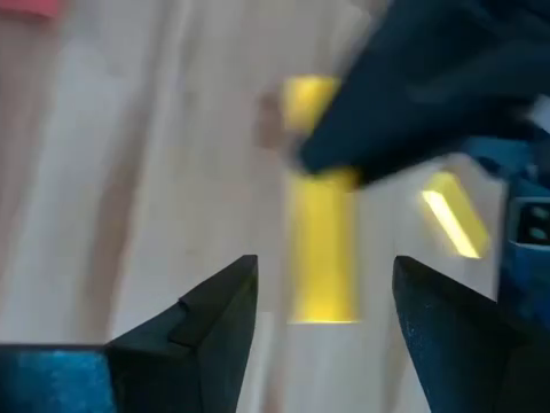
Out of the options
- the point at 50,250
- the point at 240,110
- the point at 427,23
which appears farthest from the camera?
the point at 240,110

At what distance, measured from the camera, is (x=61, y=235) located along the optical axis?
173 millimetres

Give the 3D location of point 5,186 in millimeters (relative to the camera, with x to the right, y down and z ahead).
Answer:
(-115, -9, 164)

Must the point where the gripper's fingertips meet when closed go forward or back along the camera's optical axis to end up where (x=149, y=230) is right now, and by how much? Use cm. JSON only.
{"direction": "forward", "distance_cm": 8.3}

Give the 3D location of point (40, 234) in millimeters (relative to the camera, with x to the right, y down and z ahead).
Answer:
(-103, 12, 170)

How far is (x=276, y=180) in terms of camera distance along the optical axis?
0.741ft

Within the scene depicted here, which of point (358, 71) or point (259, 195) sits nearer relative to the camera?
point (358, 71)

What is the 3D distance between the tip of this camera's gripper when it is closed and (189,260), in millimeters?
112

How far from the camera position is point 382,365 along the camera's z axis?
0.872 ft

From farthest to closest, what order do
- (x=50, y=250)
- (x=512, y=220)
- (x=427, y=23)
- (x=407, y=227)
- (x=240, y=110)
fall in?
(x=512, y=220) → (x=407, y=227) → (x=240, y=110) → (x=50, y=250) → (x=427, y=23)

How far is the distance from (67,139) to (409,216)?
0.23 m

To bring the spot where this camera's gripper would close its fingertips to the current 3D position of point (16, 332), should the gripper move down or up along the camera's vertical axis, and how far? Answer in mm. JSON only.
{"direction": "down", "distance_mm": 34}

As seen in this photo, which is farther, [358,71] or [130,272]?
[130,272]

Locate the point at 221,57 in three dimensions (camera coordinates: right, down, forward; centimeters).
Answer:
(-3.0, -8.3, 21.0)

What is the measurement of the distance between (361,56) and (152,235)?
0.450 ft

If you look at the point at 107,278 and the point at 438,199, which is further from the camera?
the point at 438,199

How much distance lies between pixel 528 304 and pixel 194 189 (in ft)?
1.11

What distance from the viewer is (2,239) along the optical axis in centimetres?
16.4

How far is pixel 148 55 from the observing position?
0.630 feet

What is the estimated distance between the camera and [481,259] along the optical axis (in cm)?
32.3

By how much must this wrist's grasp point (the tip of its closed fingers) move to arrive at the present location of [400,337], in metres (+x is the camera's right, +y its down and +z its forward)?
(0.078, 0.080, 0.166)

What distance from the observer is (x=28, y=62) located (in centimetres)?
16.8

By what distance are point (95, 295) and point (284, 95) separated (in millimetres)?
151

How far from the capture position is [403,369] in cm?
27.6

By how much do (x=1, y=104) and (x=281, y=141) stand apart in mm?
136

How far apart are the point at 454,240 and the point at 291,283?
0.16m

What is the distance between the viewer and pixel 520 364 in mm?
54
